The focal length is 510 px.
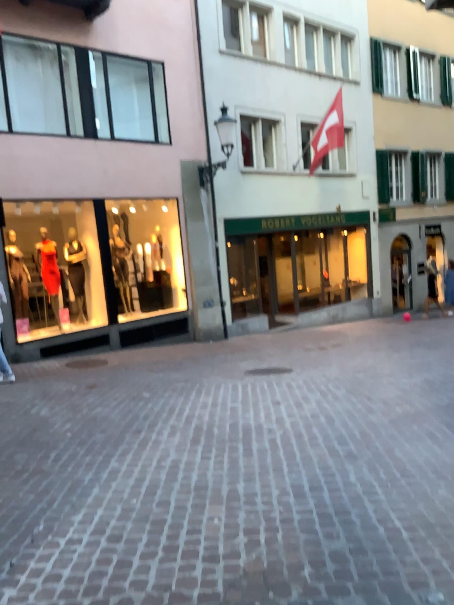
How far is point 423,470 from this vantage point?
337 cm

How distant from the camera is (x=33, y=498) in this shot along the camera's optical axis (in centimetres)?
320

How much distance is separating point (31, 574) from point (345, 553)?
4.96 feet

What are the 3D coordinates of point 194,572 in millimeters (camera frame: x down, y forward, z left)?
(1287, 2355, 149)

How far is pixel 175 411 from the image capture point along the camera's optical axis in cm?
483

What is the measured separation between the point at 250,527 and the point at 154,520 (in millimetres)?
557

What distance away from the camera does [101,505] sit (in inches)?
120

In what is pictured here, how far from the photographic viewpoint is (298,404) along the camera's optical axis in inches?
193

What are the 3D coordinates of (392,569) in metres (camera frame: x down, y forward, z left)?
(1.25, 2.30, -0.76)

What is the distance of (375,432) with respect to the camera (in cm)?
410

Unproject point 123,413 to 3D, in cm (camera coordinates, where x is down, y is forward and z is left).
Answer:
(112, 480, 98)

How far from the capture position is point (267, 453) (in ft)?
12.3

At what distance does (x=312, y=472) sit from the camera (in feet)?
11.1

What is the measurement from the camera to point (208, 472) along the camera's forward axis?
11.3 ft
